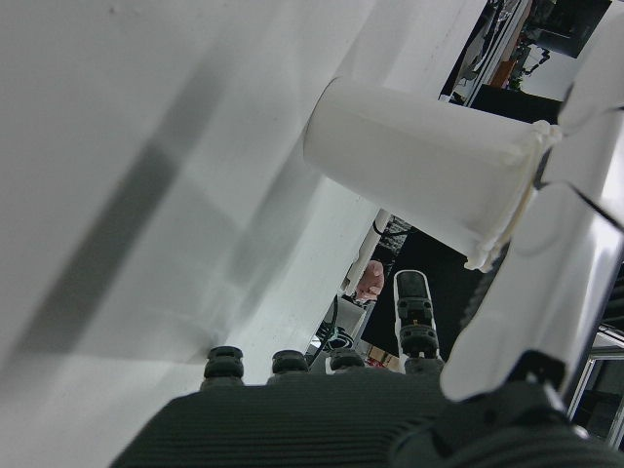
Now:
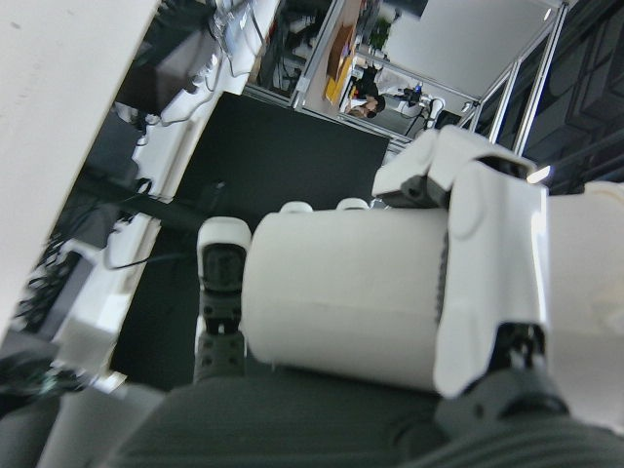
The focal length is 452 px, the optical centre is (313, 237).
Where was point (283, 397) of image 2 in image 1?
on the gripper
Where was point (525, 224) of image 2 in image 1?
moved
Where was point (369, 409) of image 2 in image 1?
on the gripper
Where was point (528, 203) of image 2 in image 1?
moved
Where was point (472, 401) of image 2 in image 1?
on the gripper
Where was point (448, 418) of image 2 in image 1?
on the gripper
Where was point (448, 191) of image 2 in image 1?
moved
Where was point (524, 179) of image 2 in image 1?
on the gripper
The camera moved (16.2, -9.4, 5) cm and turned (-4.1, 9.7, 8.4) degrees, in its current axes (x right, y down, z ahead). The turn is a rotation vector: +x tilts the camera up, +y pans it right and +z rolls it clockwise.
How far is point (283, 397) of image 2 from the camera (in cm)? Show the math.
In image 1: it moves with the camera, so can't triangulate
Depth ≈ 10.3 cm
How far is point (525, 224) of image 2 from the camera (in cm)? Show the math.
In image 1: it moved, so can't triangulate
Depth ≈ 8.8 cm
